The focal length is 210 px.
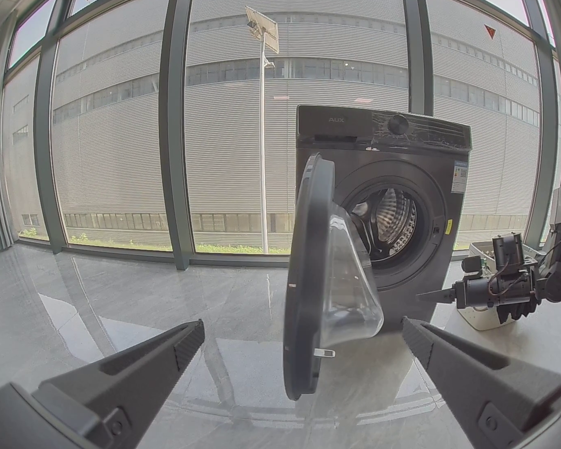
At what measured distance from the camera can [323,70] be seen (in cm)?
103.9

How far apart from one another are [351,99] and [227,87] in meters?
0.743

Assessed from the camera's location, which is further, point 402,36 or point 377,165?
point 402,36

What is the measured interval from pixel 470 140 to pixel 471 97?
3.133ft

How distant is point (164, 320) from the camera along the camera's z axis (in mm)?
890

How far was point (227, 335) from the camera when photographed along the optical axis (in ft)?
2.708

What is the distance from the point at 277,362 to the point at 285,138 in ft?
3.671

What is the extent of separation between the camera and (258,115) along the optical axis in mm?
1158

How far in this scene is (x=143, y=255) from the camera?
1.437 meters

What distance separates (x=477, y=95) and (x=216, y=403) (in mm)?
2126

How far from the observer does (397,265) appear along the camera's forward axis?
26.61 inches

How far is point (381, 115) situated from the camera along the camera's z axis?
52.0 centimetres

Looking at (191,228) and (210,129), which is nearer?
(210,129)

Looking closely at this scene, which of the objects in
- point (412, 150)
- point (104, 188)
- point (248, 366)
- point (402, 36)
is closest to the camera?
point (412, 150)

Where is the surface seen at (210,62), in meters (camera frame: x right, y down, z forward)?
(-0.446, -0.983, 1.073)

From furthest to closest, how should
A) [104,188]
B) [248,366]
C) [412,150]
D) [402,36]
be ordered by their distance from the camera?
[104,188] → [402,36] → [248,366] → [412,150]

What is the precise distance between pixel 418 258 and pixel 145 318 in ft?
3.959

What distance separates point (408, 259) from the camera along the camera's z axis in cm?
66.4

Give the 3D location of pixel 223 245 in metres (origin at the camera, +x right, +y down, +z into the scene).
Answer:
(-0.392, 0.142, 1.429)

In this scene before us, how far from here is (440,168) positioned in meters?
0.546

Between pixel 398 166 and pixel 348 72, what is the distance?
0.858 metres

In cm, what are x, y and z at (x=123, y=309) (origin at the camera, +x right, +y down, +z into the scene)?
(-82.8, 44.2, 93.3)
